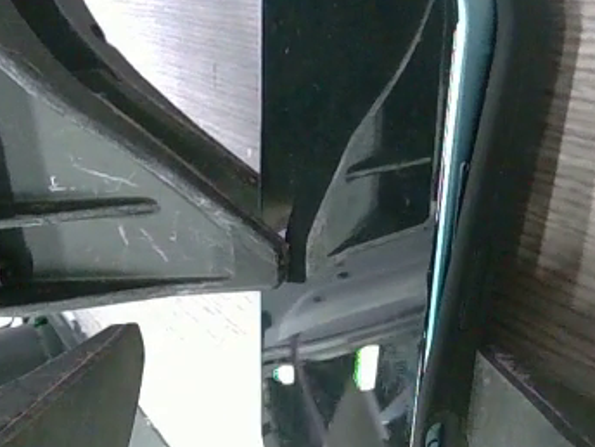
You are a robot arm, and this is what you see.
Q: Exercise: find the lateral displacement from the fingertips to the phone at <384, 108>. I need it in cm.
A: Right 1.7 centimeters
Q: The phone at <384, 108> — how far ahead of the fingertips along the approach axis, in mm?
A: 24 millimeters
